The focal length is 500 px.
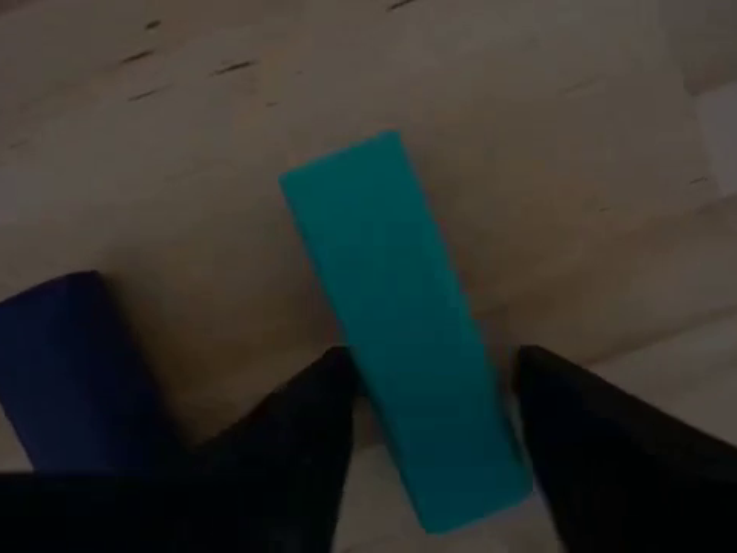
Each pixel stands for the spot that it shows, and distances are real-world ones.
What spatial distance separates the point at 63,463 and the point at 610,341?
0.103 m

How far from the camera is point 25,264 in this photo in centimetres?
9.9

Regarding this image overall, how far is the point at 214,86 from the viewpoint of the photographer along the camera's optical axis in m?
0.094

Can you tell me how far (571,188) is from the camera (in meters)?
0.092

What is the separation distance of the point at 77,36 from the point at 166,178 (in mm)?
30

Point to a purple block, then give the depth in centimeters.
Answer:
(63, 369), 8.8 centimeters

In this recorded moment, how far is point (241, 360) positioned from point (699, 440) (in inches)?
3.04

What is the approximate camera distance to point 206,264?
97mm

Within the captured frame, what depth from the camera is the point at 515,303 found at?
9.5cm

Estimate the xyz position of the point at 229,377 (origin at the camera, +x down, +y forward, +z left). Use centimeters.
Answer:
(2.0, 9.9, 2.7)

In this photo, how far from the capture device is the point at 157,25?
9.3 centimetres

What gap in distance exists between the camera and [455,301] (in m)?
0.080

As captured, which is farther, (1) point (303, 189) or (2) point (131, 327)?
(2) point (131, 327)

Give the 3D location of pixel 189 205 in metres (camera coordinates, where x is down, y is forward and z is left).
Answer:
(-0.014, 0.096, 0.034)

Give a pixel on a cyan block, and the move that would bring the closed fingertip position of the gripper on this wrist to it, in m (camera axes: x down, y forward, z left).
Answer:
(393, 307), offset (-0.015, -0.029, 0.011)

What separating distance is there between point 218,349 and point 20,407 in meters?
0.034

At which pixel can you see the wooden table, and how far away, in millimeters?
(570,140), 91 millimeters

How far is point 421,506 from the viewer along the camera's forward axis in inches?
3.32
